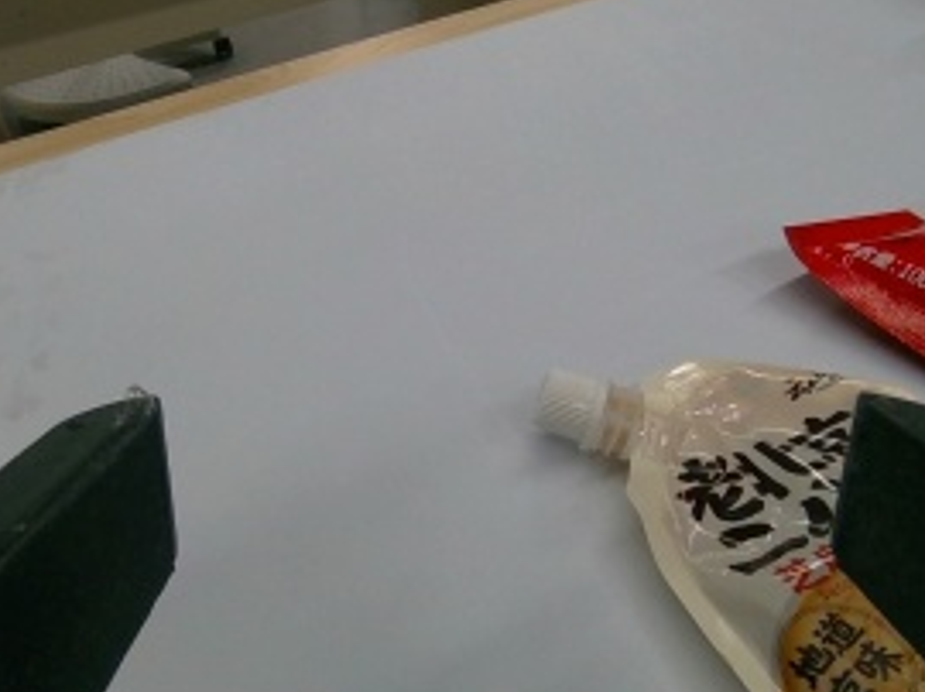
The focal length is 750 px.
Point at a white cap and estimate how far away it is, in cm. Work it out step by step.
Position in the image: (573, 392)
Opposite edges: (538, 399), (604, 418)
Apparent span = √((604 - 538)² + (418 - 399)²) = 69 px
Real span ≈ 1.8 cm
Distance from the camera = focal length · real span / apparent span = 750 · 1.8 / 69 = 19.6 cm
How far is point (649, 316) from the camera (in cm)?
24.8
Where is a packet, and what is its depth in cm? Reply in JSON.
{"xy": [728, 433], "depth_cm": 20.3}
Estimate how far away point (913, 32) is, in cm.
39.1
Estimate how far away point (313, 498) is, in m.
0.207
